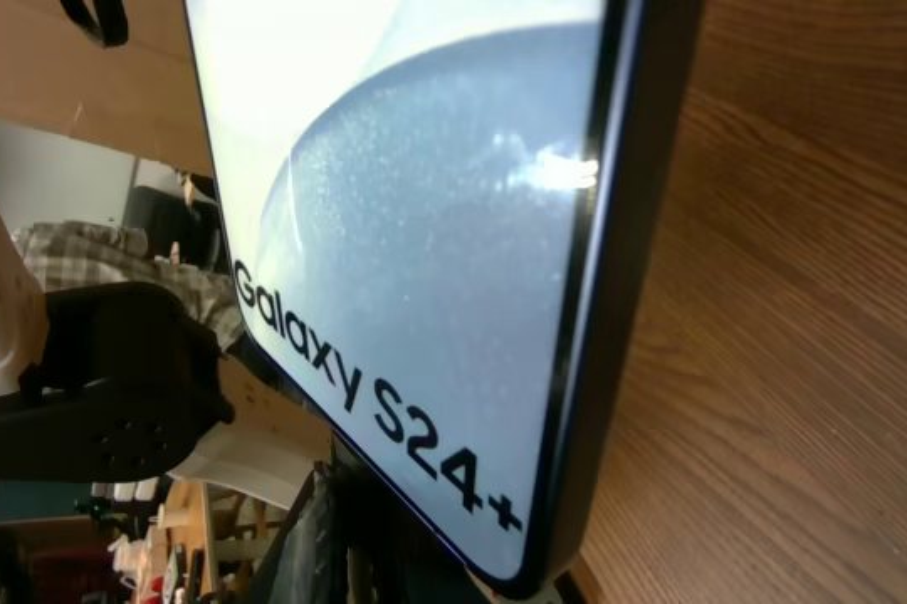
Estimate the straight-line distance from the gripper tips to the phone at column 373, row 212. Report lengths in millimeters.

56 millimeters.

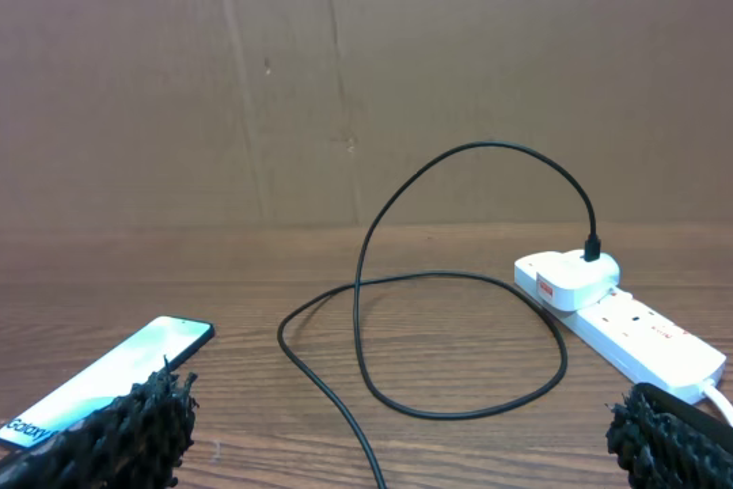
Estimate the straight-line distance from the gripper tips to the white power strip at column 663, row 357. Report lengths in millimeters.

297 millimeters.

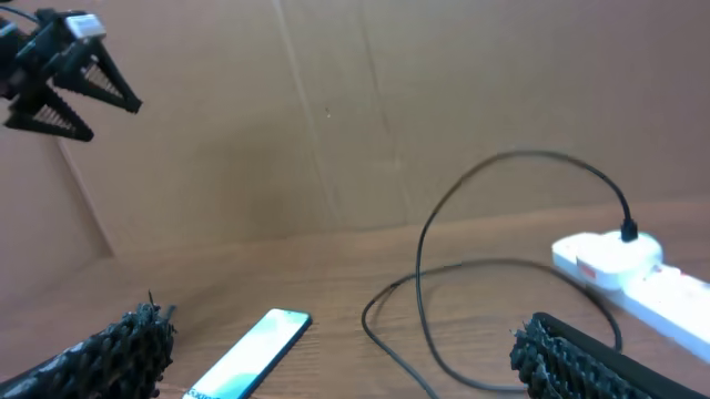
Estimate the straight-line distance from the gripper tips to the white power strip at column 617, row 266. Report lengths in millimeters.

350 millimeters.

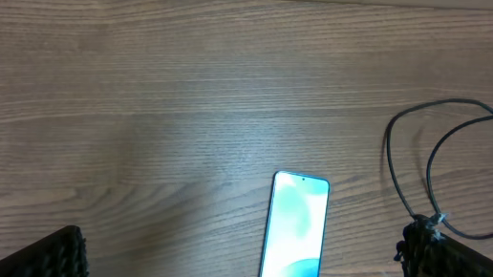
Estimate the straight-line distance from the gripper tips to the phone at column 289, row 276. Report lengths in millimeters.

330 millimeters.

